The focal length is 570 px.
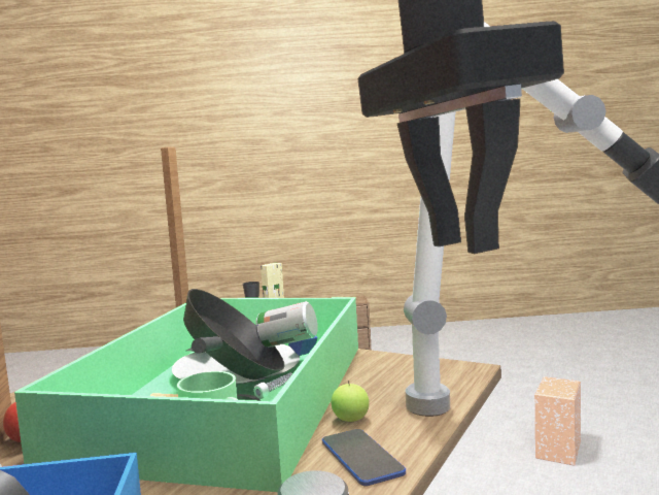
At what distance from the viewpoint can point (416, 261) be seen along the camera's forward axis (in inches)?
36.95

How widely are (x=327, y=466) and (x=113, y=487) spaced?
285 mm

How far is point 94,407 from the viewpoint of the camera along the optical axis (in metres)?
0.782

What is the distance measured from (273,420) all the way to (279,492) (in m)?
0.087

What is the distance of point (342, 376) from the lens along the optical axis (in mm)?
1131

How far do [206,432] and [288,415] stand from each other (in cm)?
11.2

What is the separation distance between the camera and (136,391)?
1.108 meters

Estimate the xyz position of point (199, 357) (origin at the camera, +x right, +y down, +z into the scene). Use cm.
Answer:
(-29.1, 24.5, 125.7)

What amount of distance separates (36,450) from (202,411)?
281mm

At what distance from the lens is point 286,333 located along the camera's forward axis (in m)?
1.134

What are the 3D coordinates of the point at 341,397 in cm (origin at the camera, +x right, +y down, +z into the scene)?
(1.8, 24.1, 91.9)

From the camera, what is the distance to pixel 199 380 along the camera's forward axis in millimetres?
866

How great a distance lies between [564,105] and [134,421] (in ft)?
2.694

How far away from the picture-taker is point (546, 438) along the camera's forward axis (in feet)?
6.892

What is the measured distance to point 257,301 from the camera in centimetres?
134.6

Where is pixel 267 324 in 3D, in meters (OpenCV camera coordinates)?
(-0.126, 0.155, 1.144)

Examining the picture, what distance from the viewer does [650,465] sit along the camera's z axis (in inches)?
80.83

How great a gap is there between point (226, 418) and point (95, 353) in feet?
1.218
